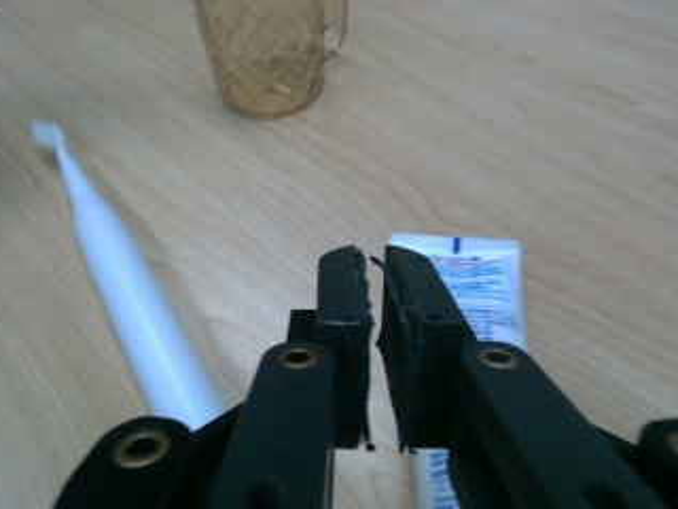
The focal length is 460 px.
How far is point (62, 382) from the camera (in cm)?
19.6
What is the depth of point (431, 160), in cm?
26.6
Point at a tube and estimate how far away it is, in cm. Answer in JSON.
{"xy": [475, 287], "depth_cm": 19.3}
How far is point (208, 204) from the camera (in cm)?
25.4
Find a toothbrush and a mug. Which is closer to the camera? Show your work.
Toothbrush: at (115, 276), depth ≈ 20.4 cm
Mug: at (265, 54), depth ≈ 25.8 cm
Compare the depths: 20.4 < 25.8
Closer: toothbrush
